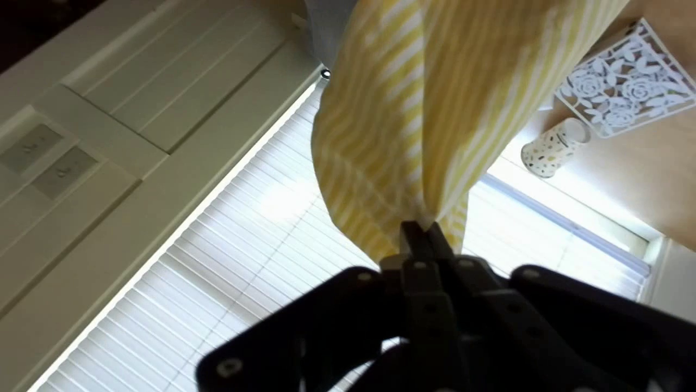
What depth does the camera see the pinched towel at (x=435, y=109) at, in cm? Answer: About 16.5 centimeters from the camera.
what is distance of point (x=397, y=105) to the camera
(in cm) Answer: Close to 16.1 centimeters.
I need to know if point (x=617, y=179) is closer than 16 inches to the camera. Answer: No.
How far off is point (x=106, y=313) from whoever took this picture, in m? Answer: Estimated at 0.773 meters.
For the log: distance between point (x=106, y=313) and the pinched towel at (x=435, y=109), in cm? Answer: Around 83.4 centimeters, point to point.
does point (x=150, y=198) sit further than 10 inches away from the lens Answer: Yes.
